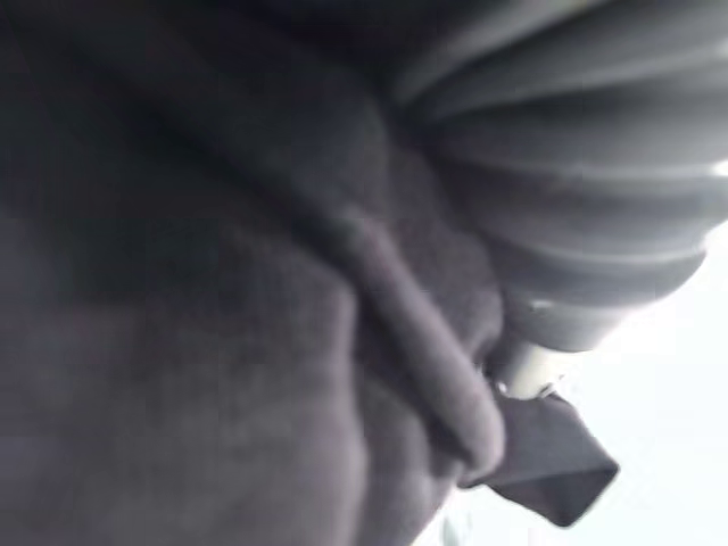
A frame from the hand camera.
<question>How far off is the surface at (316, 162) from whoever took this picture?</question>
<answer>6.7 centimeters.</answer>
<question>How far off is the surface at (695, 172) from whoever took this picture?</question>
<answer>7.3 centimeters.</answer>
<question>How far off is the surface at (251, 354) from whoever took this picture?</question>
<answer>6.2 centimeters.</answer>
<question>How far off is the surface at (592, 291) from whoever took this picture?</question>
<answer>9.5 centimeters.</answer>
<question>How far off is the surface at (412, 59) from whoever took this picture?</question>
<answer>6.5 centimeters.</answer>
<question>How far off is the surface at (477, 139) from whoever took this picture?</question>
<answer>7.5 centimeters.</answer>
